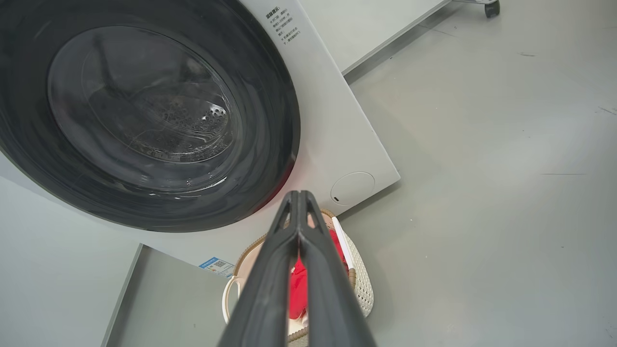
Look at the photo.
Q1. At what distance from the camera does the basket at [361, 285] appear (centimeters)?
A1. Close to 44.0 cm.

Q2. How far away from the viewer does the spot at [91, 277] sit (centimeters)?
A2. The depth is 102.3 cm.

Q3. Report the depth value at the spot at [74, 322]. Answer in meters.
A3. It's roughly 0.898 m from the lens.

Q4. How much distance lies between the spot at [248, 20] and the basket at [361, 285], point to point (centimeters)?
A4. Best guess: 45.9 cm.

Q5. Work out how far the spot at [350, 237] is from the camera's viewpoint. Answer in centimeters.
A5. 62.3 cm.

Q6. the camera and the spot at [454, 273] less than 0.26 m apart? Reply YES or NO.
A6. NO.

